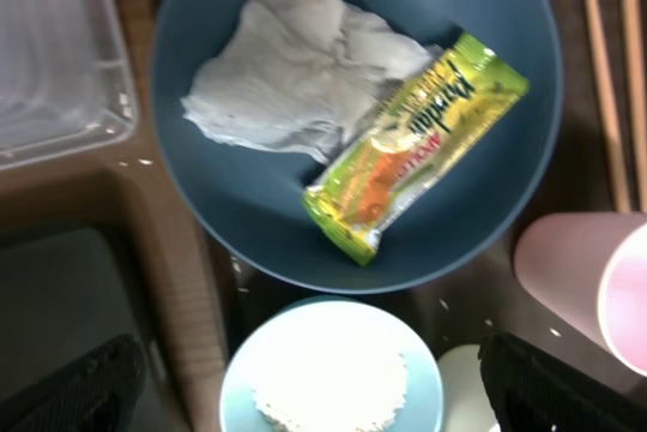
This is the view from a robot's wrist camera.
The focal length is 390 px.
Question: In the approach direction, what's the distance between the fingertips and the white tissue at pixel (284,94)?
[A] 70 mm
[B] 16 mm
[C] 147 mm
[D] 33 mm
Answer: C

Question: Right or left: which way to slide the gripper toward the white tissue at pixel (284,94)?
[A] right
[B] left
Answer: B

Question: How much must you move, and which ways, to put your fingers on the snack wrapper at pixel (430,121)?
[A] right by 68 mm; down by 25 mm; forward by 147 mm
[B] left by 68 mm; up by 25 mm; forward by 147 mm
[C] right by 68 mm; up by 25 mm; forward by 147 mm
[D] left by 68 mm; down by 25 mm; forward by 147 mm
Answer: C

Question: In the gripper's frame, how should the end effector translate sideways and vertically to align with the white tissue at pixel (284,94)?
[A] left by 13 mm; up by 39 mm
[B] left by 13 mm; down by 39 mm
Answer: A

